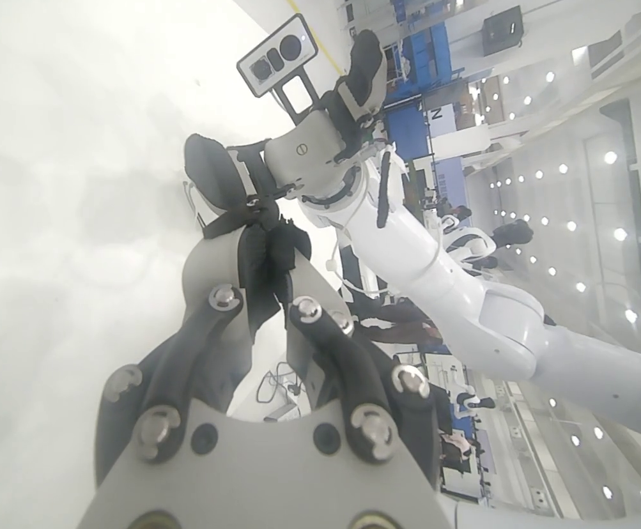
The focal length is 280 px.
Camera distance of the spot at [100, 282] (metres)? A rough figure will do. Number only.
Answer:
0.21
What's the depth of the spot at [316, 292] in this frame (metres)? A rough figure will do. Number only.
Answer:
0.10
Any idea how far the spot at [12, 367] is from the spot at [100, 282] (metres)? A rough figure will do. Number only.
Answer:
0.07
I'd like the distance from the camera to the spot at [280, 429]. In metres, please. A rough figure will do. Number only.
Answer:
0.07
Which is the closer of the two, the spot at [254, 43] or the spot at [562, 244]?
Answer:
spot at [254, 43]
At what distance from the camera does the spot at [12, 367] appear (metres)? A rough figure will do. Number only.
Answer:
0.15
